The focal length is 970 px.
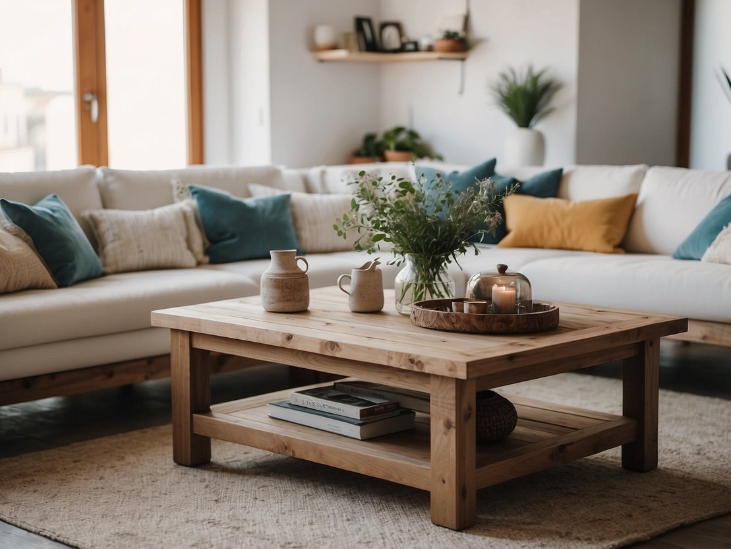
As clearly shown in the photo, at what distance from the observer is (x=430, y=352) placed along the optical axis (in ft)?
7.44

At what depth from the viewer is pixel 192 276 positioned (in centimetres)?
380

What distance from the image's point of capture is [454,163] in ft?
21.3

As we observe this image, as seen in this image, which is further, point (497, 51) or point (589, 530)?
point (497, 51)

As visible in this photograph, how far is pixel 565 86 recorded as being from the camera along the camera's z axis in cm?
587

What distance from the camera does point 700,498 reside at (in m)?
2.53

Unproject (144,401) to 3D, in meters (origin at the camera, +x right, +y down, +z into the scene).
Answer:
(-0.84, 0.48, 3.72)

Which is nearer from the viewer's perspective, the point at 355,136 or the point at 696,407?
the point at 696,407

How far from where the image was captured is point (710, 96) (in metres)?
6.54

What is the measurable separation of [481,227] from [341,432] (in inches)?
89.2

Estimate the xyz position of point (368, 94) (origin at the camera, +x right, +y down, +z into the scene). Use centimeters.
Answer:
(2, -125, 676)

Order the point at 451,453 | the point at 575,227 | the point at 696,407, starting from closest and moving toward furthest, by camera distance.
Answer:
the point at 451,453
the point at 696,407
the point at 575,227

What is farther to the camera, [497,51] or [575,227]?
[497,51]

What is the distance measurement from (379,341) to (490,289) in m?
0.41

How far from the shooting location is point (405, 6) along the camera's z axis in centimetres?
659

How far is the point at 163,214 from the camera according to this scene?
4.12m

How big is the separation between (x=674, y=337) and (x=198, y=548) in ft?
7.51

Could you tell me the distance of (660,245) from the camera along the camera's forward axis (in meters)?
4.40

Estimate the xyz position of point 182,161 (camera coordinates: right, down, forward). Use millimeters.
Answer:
(-1172, -726, 6253)

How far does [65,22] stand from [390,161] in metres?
2.18

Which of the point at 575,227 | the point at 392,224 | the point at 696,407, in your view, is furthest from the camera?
the point at 575,227

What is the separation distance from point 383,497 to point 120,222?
1937 millimetres

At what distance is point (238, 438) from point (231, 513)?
327mm
